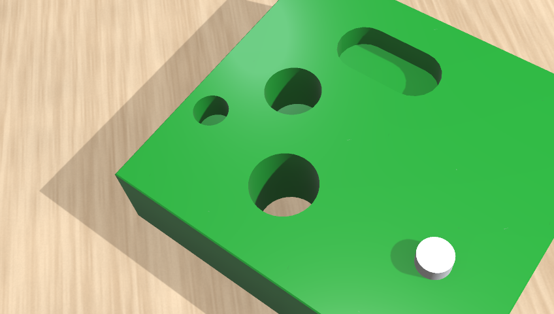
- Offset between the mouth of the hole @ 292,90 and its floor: 26 millimeters
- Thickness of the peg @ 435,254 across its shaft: 13 millimeters
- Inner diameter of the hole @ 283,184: 27 millimeters
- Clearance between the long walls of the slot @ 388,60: 23 millimeters
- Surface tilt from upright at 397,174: 90 deg
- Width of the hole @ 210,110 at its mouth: 15 millimeters
